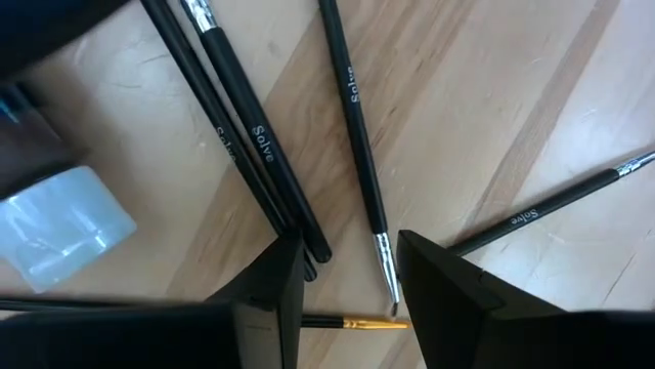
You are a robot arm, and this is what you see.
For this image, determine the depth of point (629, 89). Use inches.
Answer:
5.4in
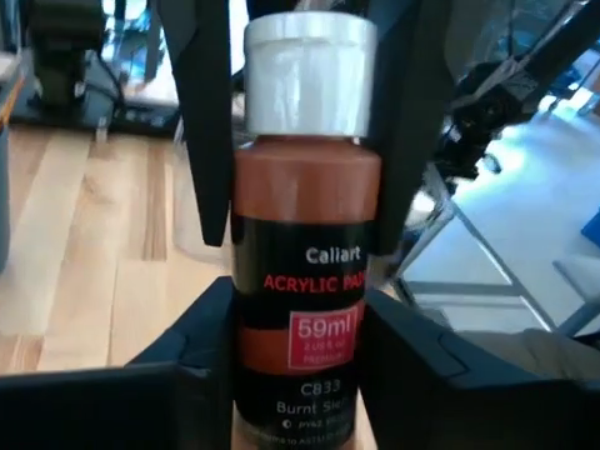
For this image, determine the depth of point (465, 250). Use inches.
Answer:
82.2in
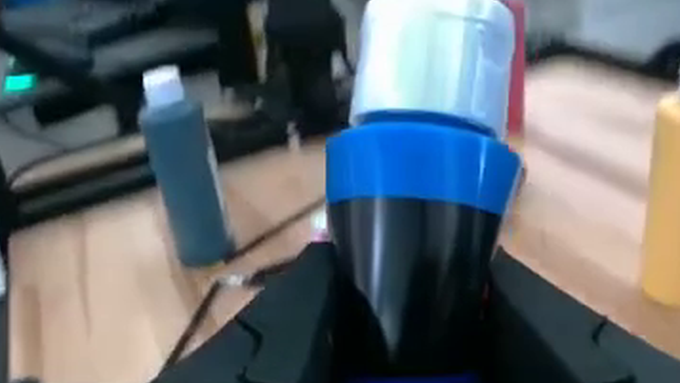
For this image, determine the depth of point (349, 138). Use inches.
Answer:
3.7in
